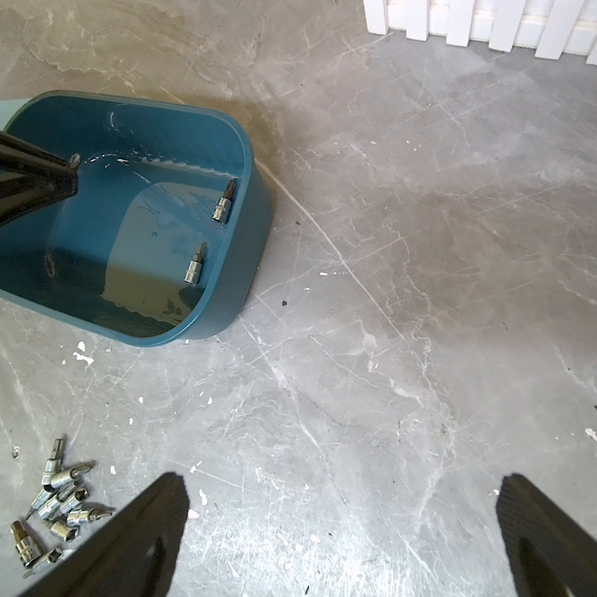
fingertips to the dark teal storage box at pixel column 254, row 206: 8 inches
